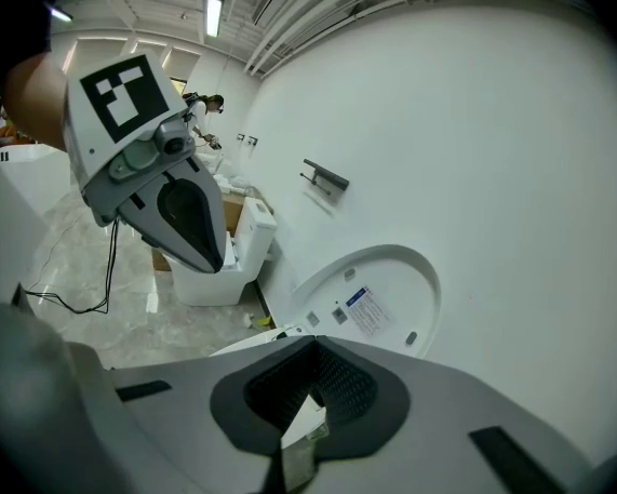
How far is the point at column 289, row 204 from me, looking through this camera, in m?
1.099 m, roughly.
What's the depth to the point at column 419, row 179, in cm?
The point at column 419, row 179 sits about 48.1 cm away.
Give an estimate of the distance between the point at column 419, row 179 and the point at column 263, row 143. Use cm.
Somewhere around 187.5 cm.
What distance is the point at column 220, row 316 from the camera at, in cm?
It's 103.9 cm away.
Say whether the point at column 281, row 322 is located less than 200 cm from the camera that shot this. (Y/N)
Y
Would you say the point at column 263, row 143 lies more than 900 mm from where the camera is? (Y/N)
Y
